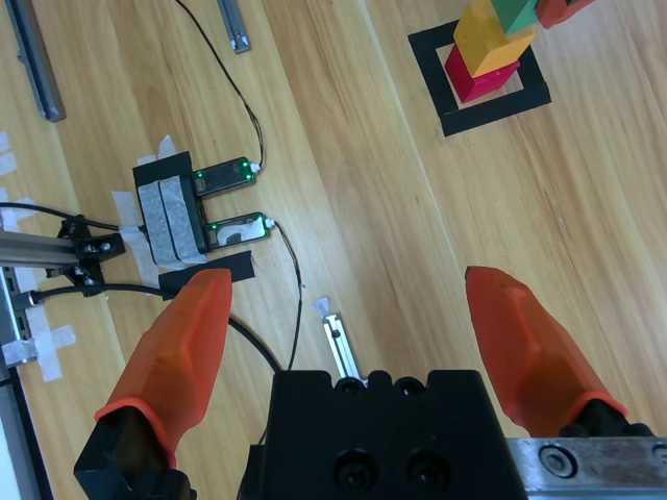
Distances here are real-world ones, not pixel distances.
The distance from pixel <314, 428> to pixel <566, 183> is 37 cm.
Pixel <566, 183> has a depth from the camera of 37 cm.
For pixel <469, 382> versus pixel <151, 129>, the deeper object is pixel <151, 129>.
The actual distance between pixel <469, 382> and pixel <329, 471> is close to 3 cm.
